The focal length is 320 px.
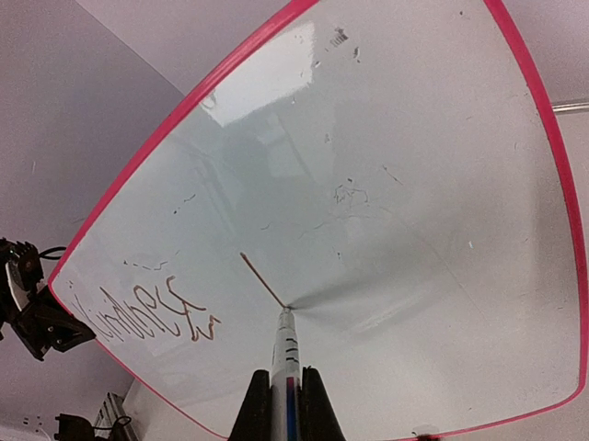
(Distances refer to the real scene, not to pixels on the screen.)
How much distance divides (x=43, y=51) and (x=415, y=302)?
862 mm

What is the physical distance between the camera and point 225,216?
145mm

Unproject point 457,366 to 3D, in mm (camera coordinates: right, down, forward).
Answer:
(101, 85, 155)

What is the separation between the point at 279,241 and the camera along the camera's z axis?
0.14 metres

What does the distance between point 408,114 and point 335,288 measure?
0.286 ft

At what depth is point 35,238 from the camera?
1.791ft

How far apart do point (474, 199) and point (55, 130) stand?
779 millimetres

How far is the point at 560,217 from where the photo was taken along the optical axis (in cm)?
9.6

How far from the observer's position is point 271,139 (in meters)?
0.12

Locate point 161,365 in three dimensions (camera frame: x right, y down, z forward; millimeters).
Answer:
(-120, 137, 266)

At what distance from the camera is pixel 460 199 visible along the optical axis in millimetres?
108

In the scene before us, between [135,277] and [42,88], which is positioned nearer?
[135,277]

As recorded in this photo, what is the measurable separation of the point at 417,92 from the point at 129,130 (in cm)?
75.1

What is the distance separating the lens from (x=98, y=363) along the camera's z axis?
2.023 ft

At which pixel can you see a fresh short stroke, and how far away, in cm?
[262,280], 16.0 cm

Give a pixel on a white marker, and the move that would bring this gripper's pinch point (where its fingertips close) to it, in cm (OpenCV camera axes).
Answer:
[286, 367], offset (-0.2, 0.0, 1.0)

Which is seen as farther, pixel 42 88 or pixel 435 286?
pixel 42 88

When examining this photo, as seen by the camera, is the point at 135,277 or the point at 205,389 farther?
the point at 205,389

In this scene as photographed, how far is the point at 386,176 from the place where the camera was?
11.3 cm
